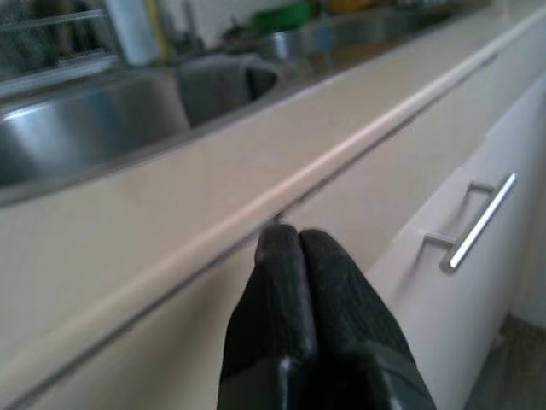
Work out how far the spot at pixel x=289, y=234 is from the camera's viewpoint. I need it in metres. 0.085 metres
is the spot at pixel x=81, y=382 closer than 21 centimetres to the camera yep
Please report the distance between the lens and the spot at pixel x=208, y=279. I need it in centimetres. 11.2 centimetres
